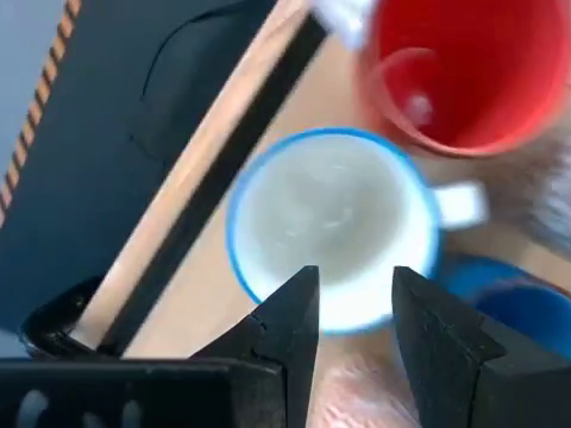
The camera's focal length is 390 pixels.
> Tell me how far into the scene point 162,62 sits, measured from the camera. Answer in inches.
26.0in.
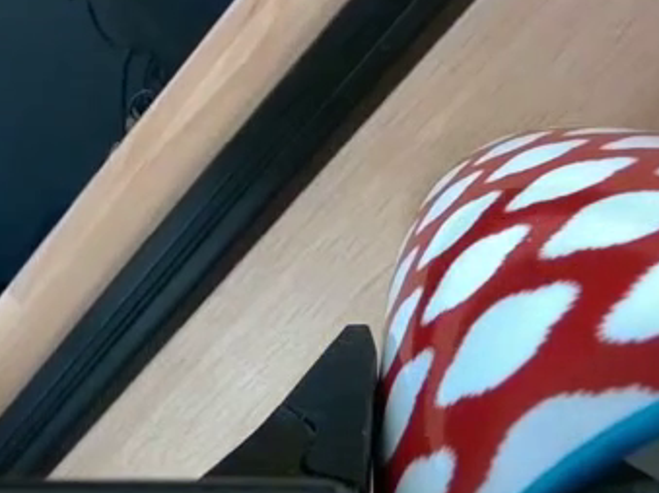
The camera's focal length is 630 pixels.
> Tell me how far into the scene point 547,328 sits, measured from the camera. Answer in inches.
2.5in.
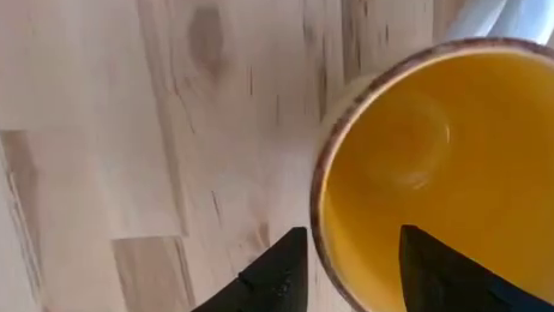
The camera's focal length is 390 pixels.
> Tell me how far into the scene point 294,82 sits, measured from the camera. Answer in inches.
7.7in.
